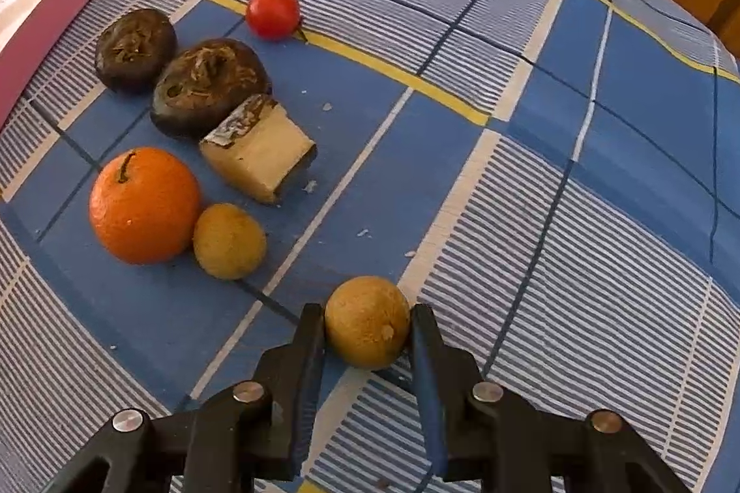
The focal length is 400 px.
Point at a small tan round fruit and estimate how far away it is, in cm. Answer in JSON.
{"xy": [368, 322], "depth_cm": 10.8}
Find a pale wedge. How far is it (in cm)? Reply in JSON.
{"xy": [258, 147], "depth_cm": 12.1}
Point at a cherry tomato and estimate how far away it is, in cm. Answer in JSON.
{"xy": [274, 13], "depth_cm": 16.3}
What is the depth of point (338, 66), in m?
0.171
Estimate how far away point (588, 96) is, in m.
0.174
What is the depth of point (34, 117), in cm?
15.1
